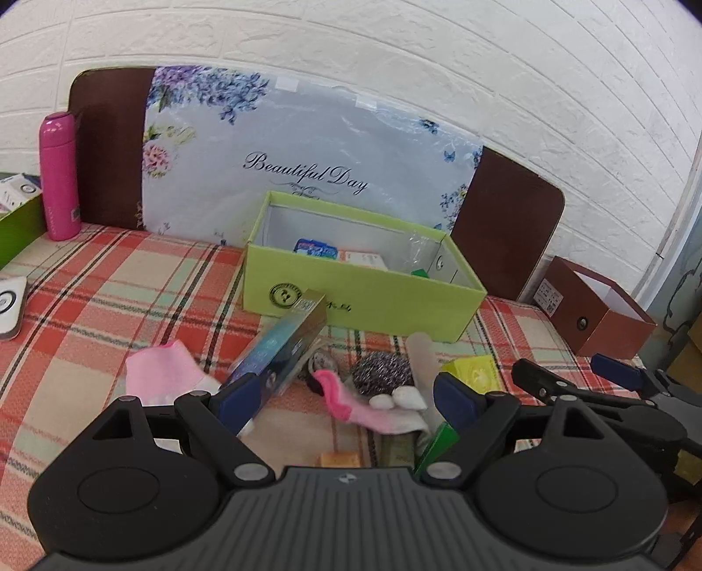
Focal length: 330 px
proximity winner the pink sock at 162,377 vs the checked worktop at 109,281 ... The pink sock.
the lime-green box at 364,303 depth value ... 0.36 meters.
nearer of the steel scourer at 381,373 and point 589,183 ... The steel scourer at 381,373.
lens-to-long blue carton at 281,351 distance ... 0.27 meters.
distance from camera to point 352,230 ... 0.48 meters.
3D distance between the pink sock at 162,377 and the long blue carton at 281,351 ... 0.11 meters.
